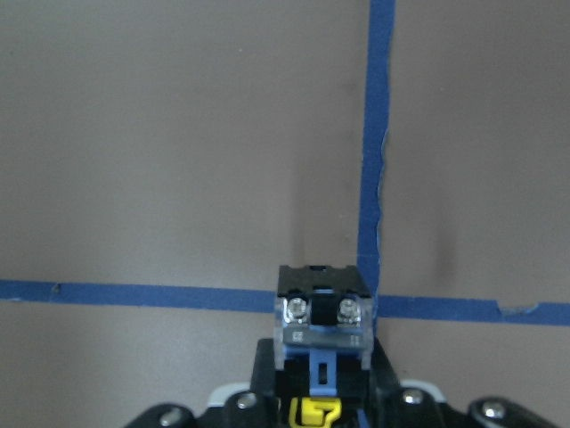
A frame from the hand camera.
### If I'm looking through this camera, how far away is the blue tape cross seen at (396, 307), in inches? Leave out the unit.
6.9

### If I'm looking through this camera, how far away is the point at (536, 14), in inches? Leave out the unit.
6.3

### If I'm looking through this camera, how far away is the point at (535, 375), in inches? Leave out the unit.
6.9

### If I'm looking through this camera, how far away is the point at (469, 362), in inches? Leave out the unit.
6.9

### If I'm looking through this camera, how far away is the point at (277, 146), in inches? Leave out the unit.
6.8

### If I'm looking through this camera, how far away is the point at (20, 325), in inches? Leave out the unit.
7.6

